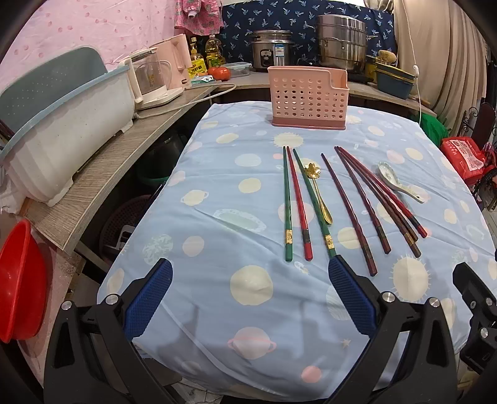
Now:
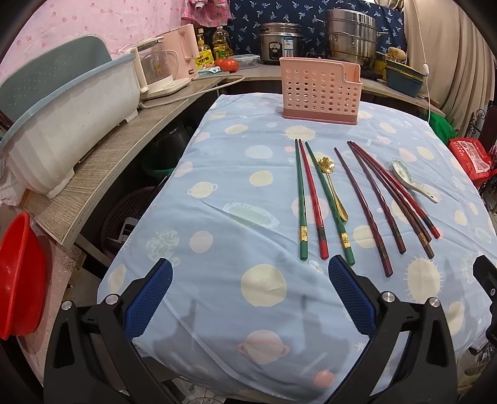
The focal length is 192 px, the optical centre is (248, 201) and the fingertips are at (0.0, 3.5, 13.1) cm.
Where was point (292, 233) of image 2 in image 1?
[278, 237]
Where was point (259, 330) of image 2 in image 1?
[247, 327]
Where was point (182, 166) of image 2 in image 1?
[175, 175]
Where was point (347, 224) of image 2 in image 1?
[331, 226]
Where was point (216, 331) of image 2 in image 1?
[209, 330]
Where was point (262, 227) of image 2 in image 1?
[250, 231]
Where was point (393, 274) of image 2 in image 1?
[377, 273]
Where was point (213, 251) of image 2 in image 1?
[205, 254]
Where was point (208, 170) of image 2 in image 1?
[199, 178]
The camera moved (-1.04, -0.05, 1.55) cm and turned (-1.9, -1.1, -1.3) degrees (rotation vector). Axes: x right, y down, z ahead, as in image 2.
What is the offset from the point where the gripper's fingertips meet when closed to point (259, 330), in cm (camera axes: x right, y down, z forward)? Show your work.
In image 1: (247, 327)
Lens distortion: too large to triangulate
Depth by eye ≈ 14.7 cm
Right of the camera ≈ 1.0 cm
Down from the camera ≈ 11.9 cm
From the fingertips = (right, down, depth) − fingertips = (1.0, 11.9, 14.7) − (0.0, 3.5, 13.1) = (1.0, 8.4, 1.6) cm
If I closed now, would that point be between the fingertips? no
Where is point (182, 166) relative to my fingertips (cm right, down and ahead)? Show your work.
In image 1: (175, 175)
Lens distortion: small
Without the rotation = (175, 175) rotated by (1.9, 1.1, 1.3) degrees = (180, 167)
Disparity in x = 180 − 182 = -2 px, too small to triangulate
Depth by eye ≈ 33.7 cm
Right of the camera ≈ -12.4 cm
Down from the camera ≈ -6.6 cm
From the fingertips = (right, down, depth) − fingertips = (-12.4, -6.6, 33.7) − (0.0, 3.5, 13.1) = (-12.4, -10.1, 20.6) cm
If I closed now, would that point be between the fingertips? no
